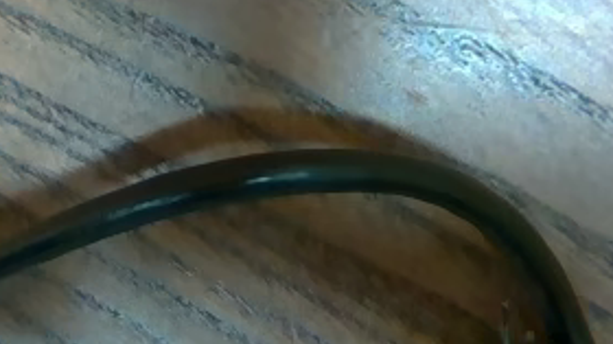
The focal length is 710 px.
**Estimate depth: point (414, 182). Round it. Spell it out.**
Ten centimetres

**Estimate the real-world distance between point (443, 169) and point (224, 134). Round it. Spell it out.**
Three centimetres

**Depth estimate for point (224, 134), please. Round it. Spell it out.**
Ten centimetres

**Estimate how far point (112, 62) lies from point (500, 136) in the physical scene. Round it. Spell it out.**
Five centimetres

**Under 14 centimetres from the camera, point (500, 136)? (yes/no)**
Yes

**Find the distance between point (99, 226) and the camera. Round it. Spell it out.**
Ten centimetres

